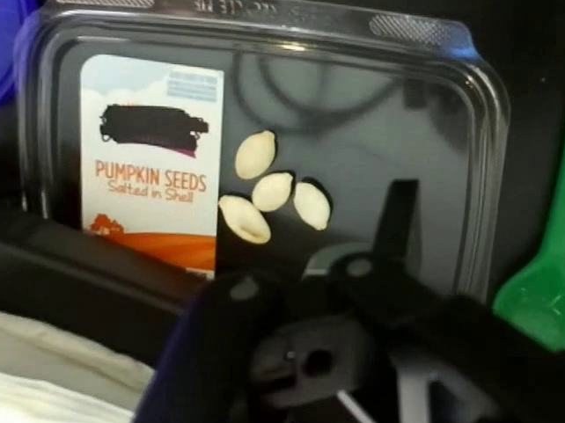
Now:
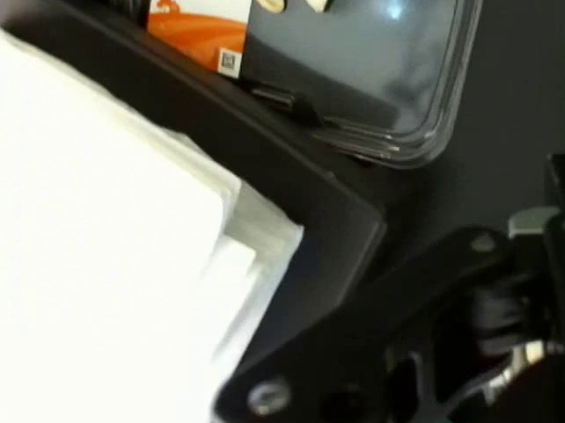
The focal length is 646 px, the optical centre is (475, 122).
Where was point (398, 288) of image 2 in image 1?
on the gripper
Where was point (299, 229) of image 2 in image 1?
out of view
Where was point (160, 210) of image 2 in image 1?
out of view
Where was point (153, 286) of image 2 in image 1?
out of view
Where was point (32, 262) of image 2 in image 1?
out of view
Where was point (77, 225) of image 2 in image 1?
out of view
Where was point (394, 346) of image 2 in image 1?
on the gripper
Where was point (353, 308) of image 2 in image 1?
on the gripper
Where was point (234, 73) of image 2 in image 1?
hidden
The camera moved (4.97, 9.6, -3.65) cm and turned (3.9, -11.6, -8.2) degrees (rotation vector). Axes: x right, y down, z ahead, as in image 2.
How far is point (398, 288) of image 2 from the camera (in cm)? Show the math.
In image 1: it moves with the camera, so can't triangulate
Estimated depth ≈ 10.7 cm
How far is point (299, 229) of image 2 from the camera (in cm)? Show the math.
In image 1: out of view, so can't triangulate
Estimated depth ≈ 26.5 cm
